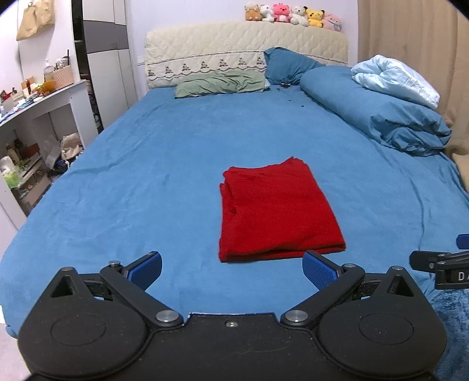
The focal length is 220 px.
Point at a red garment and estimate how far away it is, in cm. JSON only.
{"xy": [277, 209], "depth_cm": 42.4}
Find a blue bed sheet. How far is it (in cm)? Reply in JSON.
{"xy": [146, 175], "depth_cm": 56.5}
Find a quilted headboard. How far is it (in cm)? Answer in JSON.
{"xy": [243, 44], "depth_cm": 138.3}
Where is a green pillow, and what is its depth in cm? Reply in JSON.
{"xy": [222, 83], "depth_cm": 125.7}
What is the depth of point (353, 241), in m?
0.349
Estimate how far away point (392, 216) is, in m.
0.382
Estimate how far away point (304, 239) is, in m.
0.356
